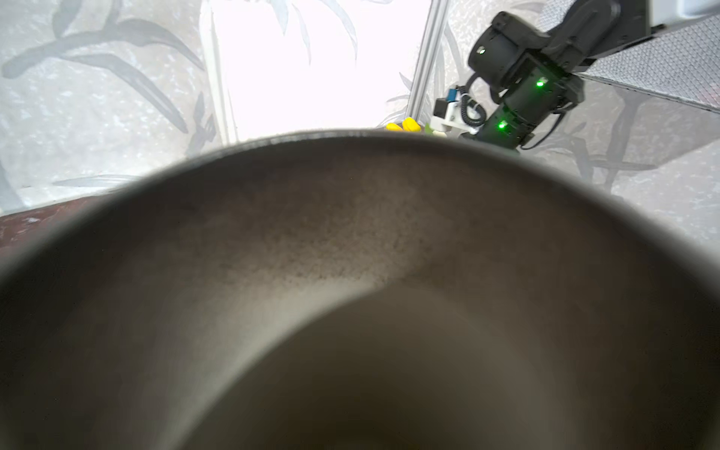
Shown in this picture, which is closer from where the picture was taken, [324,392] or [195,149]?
[324,392]

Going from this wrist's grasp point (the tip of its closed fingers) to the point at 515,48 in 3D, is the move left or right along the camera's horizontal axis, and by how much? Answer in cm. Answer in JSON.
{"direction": "right", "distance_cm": 19.5}

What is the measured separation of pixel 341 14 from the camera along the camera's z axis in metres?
0.491

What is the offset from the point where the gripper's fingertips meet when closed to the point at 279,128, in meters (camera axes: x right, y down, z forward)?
(-0.162, -0.235, 0.426)

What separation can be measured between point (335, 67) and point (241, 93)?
211mm

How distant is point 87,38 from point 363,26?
45.0 cm

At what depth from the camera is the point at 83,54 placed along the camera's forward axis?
29.7cm

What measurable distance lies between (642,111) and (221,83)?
700mm

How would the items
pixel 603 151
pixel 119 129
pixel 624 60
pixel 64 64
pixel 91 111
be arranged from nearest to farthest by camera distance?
1. pixel 64 64
2. pixel 91 111
3. pixel 119 129
4. pixel 624 60
5. pixel 603 151

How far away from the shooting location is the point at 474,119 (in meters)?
0.387

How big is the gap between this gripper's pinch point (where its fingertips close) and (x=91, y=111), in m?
0.454

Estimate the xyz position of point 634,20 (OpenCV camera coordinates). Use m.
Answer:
(0.251, -0.173, 0.229)

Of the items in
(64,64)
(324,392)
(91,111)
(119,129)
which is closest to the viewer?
(324,392)

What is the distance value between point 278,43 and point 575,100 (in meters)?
0.450

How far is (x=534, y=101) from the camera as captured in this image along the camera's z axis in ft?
1.014

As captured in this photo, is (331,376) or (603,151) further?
(603,151)

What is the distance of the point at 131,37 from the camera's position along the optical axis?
318mm

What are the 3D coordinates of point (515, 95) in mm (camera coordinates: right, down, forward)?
(201, -155, 323)

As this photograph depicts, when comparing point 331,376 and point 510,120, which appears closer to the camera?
point 331,376

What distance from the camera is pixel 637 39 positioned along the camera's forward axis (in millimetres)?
232

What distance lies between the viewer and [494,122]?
35.2 centimetres

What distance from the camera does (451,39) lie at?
65.0cm

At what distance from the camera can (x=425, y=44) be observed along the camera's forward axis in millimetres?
675

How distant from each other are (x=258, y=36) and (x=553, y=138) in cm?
63.6

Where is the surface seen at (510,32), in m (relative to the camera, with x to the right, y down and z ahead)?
(0.187, -0.221, 0.309)
